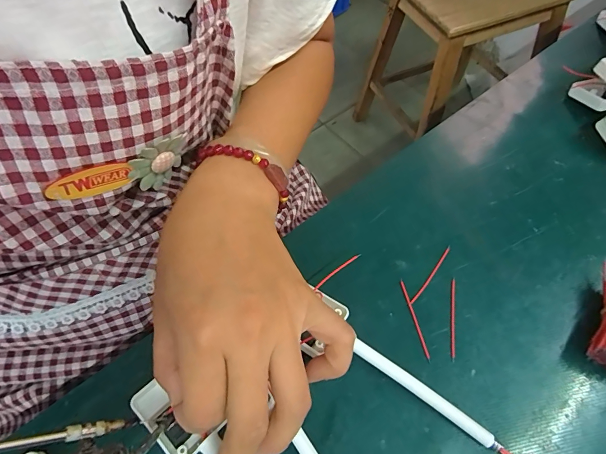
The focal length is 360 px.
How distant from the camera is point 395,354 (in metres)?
0.226

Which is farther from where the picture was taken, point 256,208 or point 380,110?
point 380,110

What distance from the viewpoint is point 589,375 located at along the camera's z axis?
221 mm

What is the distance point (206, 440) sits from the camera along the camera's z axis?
0.197 m

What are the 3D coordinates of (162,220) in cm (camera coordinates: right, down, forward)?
(-11.7, -0.5, 29.9)

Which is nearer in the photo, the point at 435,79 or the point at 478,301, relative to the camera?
the point at 478,301

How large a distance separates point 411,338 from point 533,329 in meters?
0.082

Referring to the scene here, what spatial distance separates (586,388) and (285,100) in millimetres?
282

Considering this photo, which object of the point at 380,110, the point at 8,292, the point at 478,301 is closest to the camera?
the point at 478,301

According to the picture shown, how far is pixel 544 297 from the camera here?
244 millimetres

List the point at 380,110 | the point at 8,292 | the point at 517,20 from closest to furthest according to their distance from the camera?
the point at 8,292 < the point at 517,20 < the point at 380,110

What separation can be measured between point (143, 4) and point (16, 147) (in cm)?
8.7

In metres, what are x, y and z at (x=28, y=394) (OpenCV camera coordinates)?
(-0.235, 0.144, 0.311)

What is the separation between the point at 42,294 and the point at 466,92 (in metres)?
1.426

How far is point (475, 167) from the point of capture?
0.304 meters

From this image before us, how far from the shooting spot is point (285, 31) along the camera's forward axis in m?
0.258

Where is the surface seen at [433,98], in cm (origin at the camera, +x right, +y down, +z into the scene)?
(32.6, -31.8, 87.3)

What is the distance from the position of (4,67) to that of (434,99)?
2.937 ft

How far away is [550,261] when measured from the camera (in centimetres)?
25.6

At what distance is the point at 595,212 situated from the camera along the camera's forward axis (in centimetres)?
27.4

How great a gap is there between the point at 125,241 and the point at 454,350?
0.833 ft

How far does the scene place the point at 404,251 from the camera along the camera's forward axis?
0.859 ft

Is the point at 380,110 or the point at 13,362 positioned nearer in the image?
the point at 13,362
